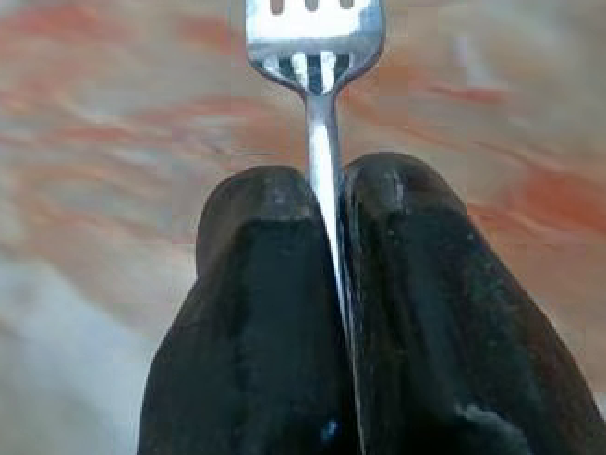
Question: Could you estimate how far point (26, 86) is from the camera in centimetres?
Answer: about 23.3 cm

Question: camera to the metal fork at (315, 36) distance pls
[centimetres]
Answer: about 12.0 cm

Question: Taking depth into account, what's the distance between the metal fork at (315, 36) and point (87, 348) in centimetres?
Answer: about 9.6 cm

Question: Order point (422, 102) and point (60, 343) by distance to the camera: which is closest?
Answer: point (60, 343)

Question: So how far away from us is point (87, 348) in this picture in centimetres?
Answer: about 17.3 cm

